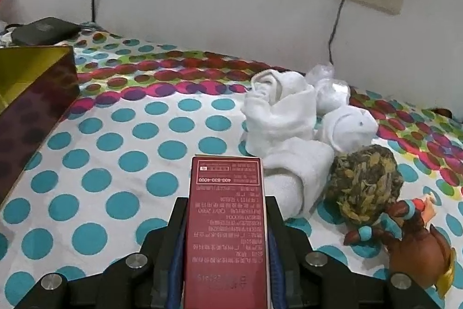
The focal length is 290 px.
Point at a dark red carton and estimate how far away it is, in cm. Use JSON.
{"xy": [226, 235], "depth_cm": 9.1}
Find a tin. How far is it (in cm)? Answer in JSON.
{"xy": [8, 133], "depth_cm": 17.0}
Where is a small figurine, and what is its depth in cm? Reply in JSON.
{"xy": [412, 235], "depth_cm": 13.3}
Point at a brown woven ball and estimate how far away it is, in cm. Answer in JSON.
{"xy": [363, 184], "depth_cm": 16.0}
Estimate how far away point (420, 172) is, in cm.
23.0
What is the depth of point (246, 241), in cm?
9.0
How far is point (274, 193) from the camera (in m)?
0.165
